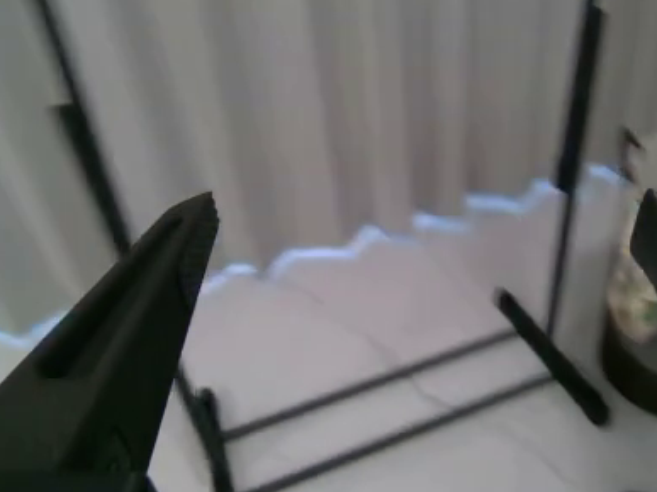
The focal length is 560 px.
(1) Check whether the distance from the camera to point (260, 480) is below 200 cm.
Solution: yes
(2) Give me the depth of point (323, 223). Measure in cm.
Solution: 148.3
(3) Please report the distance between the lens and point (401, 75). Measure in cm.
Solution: 130.4
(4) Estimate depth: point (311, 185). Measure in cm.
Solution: 141.8
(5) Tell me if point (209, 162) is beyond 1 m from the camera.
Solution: yes
